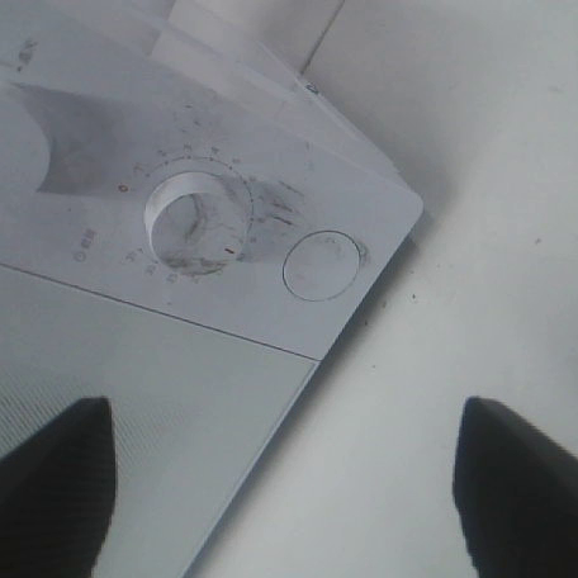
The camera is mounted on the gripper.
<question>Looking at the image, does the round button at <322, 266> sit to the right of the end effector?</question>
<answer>Yes.</answer>
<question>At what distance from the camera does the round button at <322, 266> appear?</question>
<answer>10.9 inches.</answer>
